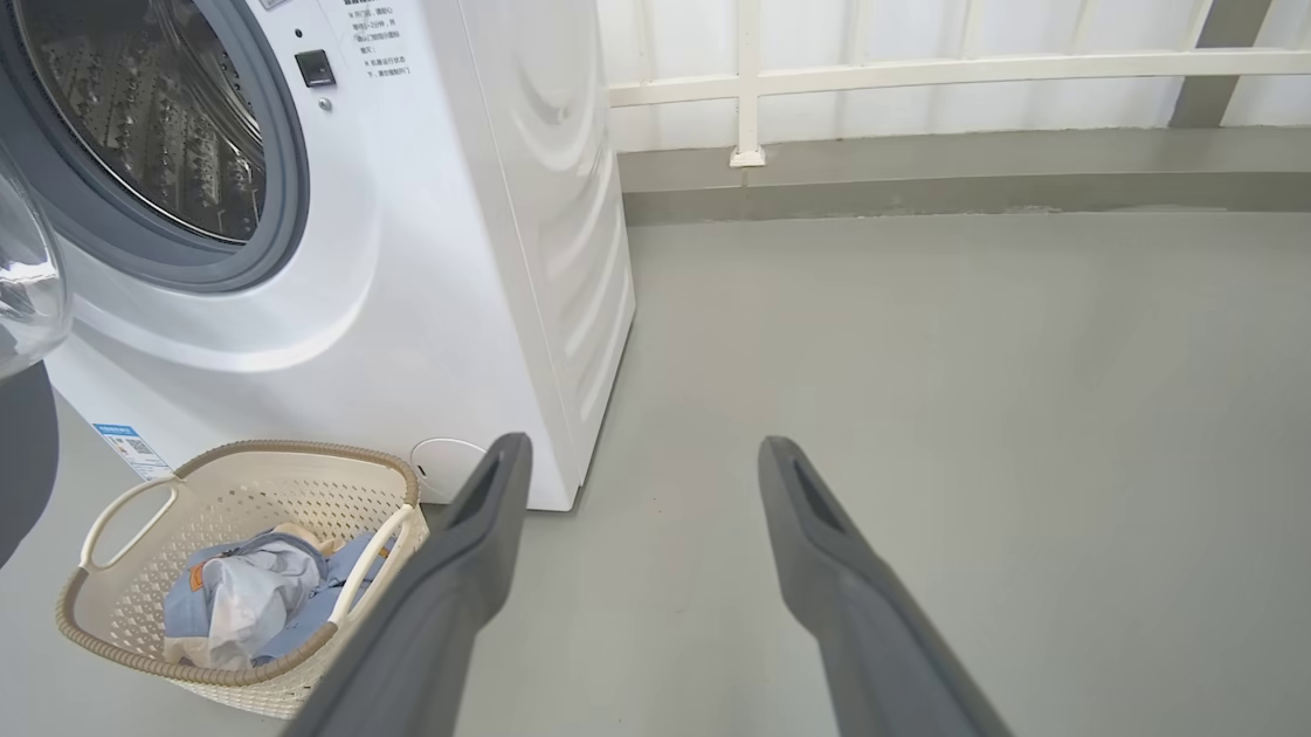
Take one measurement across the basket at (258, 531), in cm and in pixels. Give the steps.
True span ~ 23.7 cm
Endpoints: (190, 690), (297, 442)
Apparent span = sqrt((297 - 190)**2 + (690 - 442)**2) = 270 px
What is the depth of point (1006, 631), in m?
0.462
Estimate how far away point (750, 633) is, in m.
0.493
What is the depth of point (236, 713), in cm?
49.7
